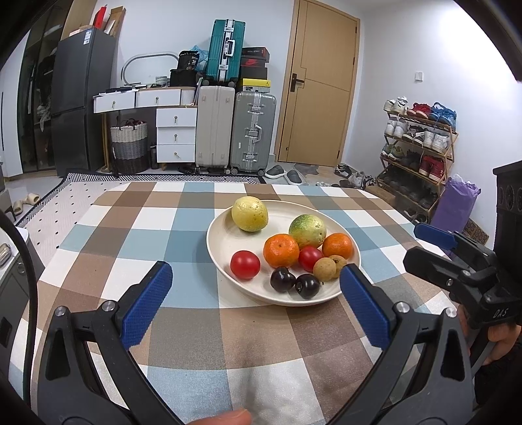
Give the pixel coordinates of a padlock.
not found
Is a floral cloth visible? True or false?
false
